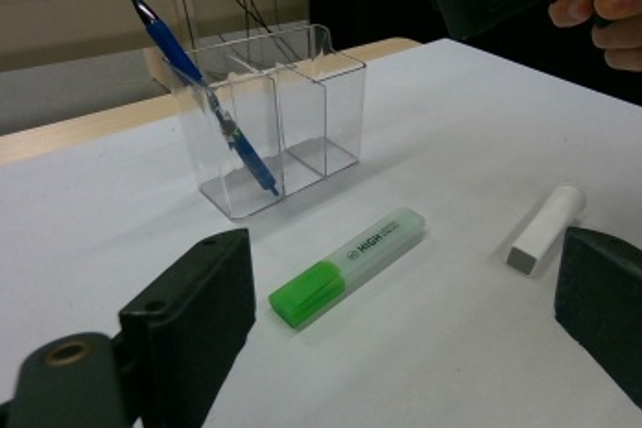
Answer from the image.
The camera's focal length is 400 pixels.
Question: Judging by the image, which way, down or up, should the blue ballpoint pen near x=157, y=32 go to reach the highlighter near x=340, y=272? Format: JSON
Answer: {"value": "down"}

Question: For a robot that picked up the highlighter near x=340, y=272, which way would it carry it to reach the blue ballpoint pen near x=157, y=32, left or right in the frame? Format: JSON
Answer: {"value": "left"}

Question: Hey, can you tell me if the highlighter near x=340, y=272 is wider than 1 centimetre? Format: JSON
Answer: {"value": true}

